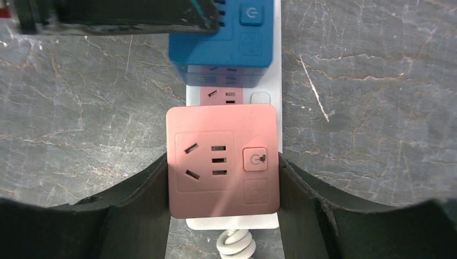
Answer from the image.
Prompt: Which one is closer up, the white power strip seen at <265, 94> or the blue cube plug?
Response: the blue cube plug

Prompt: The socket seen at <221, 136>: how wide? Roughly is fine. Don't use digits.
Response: six centimetres

